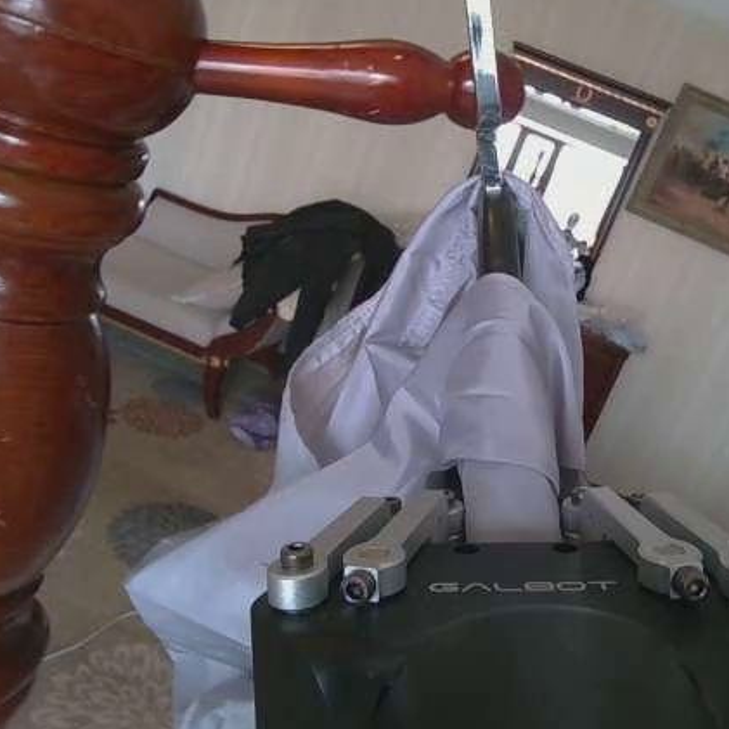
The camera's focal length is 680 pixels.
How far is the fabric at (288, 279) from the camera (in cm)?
269.7
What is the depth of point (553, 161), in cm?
314.8
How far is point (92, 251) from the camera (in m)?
0.237
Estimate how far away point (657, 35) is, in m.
3.026
